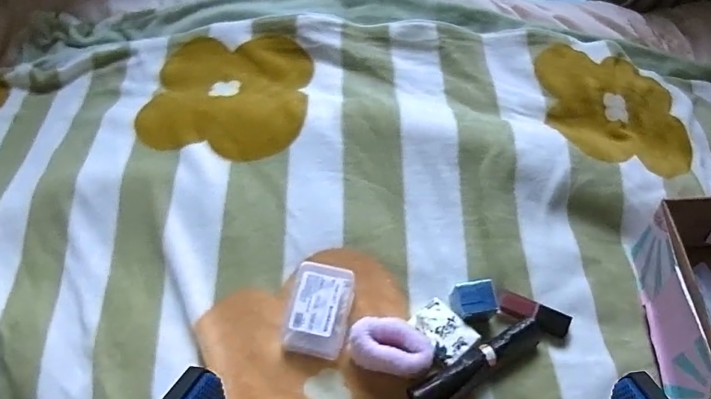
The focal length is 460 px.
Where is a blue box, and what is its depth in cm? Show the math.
Position in the image: (475, 299)
Endpoints: (450, 305), (496, 296)
Size in the image = √((496 − 450)² + (305 − 296)²) = 47 px
Real size ≈ 4.8 cm
Distance = focal length × real size ÷ size in the image = 460 × 4.8 ÷ 47 = 47.0 cm
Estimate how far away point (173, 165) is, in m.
0.52
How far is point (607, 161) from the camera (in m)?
0.58
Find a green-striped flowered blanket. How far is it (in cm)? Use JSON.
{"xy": [104, 212], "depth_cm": 47.3}
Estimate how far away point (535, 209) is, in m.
0.55
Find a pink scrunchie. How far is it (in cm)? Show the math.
Position in the image: (391, 346)
Endpoints: (349, 336), (433, 354)
Size in the image = √((433 − 349)² + (354 − 336)²) = 86 px
Real size ≈ 7.9 cm
Distance = focal length × real size ÷ size in the image = 460 × 7.9 ÷ 86 = 42.3 cm
